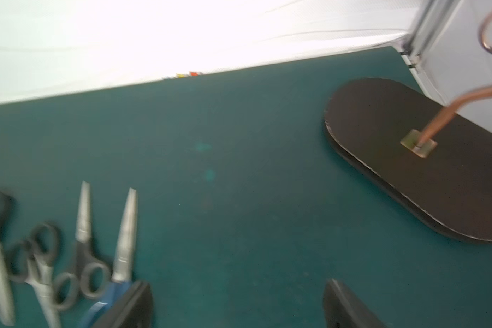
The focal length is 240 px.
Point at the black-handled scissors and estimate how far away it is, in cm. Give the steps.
Location: (34, 274)
Opposite edges: (9, 278), (51, 278)
Size in pixels = 51 − 9 = 42 px
True size ≈ 5.0 cm
Distance = focal length × true size / size in pixels = 240 × 5.0 / 42 = 28.6 cm
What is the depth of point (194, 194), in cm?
29.7
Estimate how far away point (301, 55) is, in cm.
41.2
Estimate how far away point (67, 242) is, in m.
0.284
